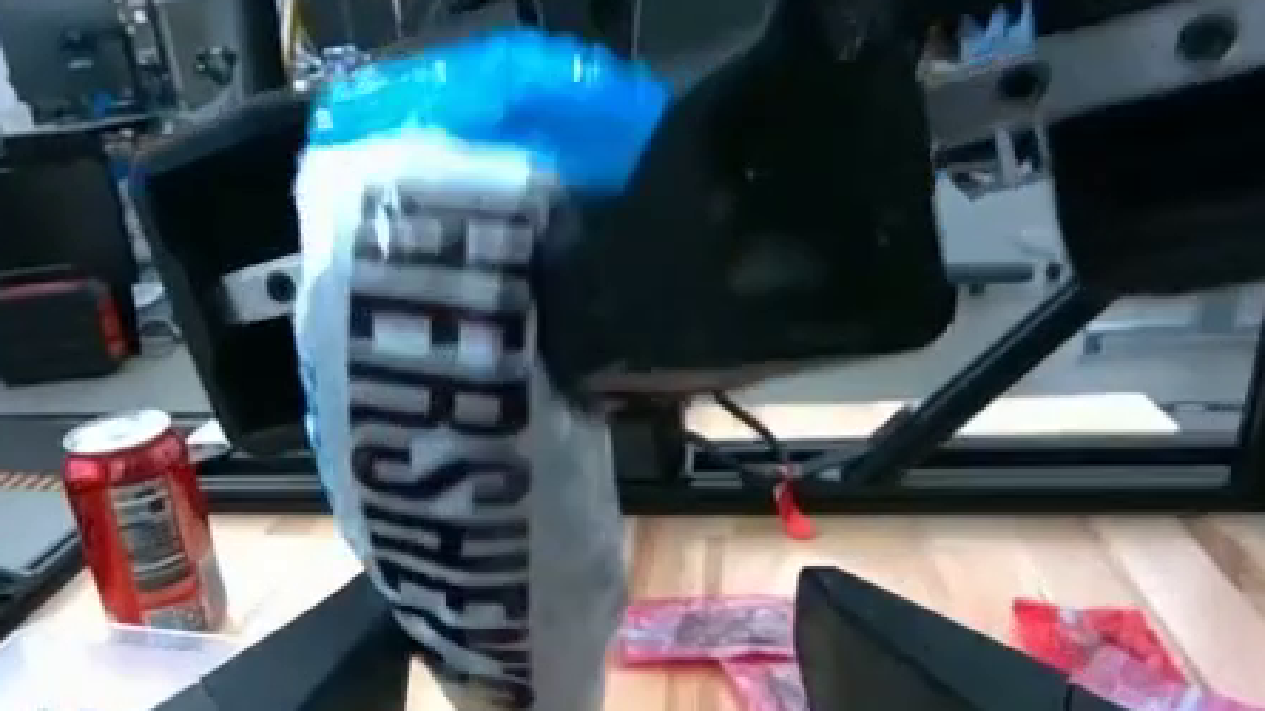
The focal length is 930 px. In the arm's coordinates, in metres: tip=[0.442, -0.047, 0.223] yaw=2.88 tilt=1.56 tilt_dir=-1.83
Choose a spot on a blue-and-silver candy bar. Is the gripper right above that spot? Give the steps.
Blue-and-silver candy bar: at (461, 496)
Where the gripper would land: below the image
Gap right in the image ≈ -0.012 m
Gap up in the image ≈ -0.027 m (measured parallel to the ground, though from here the point appears above the landing spot)
Image right, in the arm's axes = (cos(yaw), sin(yaw)) = (cos(2.88), sin(2.88)) = (-0.966, 0.259)
Image up, in the arm's axes = (-sin(yaw), cos(yaw)) = (-0.259, -0.966)
Move = gap right × image right + gap up × image up = -0.012 × (-0.966, 0.259) + (-0.027) × (-0.259, -0.966) = (0.019, 0.023) m
Target = tip + move = (0.442, -0.047) + (0.019, 0.023) = (0.461, -0.024) m
Length of the move = √(0.019² + 0.023²) = 0.030 m
Lined up (within 0.02 m)? 0.030 ≥ 0.02, so no
